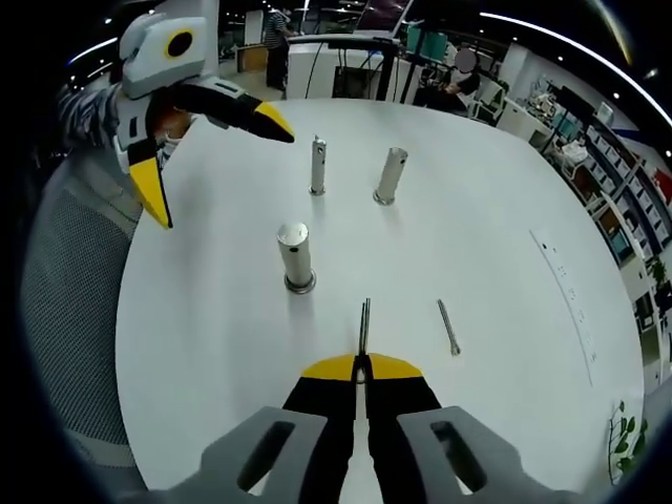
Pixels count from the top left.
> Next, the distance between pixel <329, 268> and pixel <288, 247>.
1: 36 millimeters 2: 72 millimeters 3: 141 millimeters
2
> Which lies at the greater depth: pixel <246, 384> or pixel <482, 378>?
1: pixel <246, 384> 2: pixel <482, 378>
2
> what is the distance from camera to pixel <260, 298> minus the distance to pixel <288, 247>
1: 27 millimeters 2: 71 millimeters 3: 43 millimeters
3
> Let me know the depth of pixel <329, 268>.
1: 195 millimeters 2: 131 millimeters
1
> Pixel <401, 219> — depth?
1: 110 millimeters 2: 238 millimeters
2
